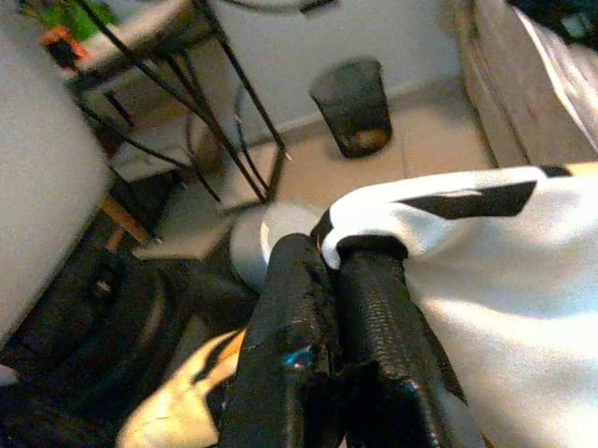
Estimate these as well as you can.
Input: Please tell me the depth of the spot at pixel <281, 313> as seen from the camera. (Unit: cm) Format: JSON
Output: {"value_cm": 6.3}
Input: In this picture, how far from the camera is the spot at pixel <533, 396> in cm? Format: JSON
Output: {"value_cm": 9.3}
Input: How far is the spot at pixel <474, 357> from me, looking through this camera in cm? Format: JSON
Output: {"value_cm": 9.4}
